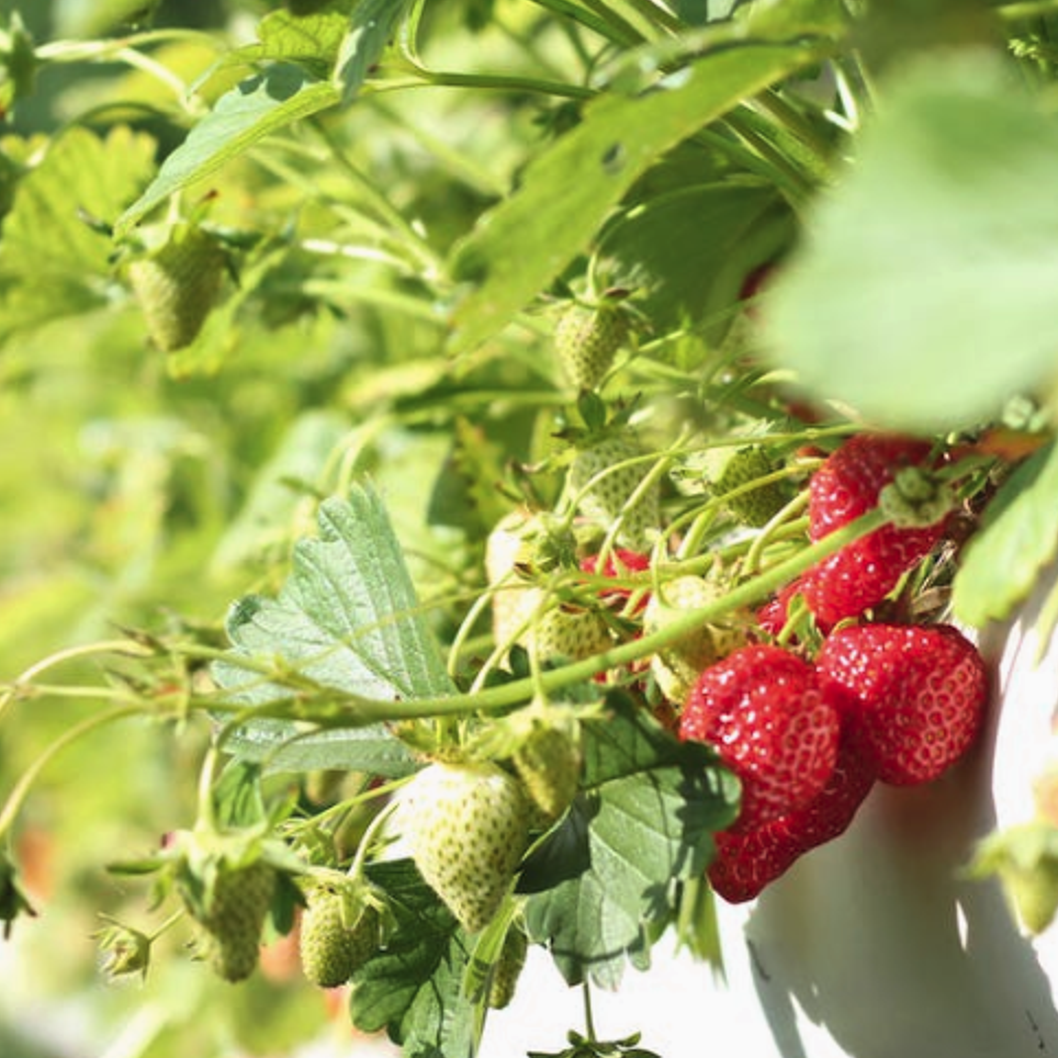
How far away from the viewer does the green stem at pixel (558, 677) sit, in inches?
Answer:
22.7 inches
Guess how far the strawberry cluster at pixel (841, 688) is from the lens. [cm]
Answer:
59.8 centimeters
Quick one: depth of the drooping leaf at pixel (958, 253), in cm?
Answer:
40.9 centimeters
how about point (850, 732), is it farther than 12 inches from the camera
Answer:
Yep
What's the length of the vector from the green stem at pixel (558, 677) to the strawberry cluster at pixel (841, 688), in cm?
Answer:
5.5 centimeters
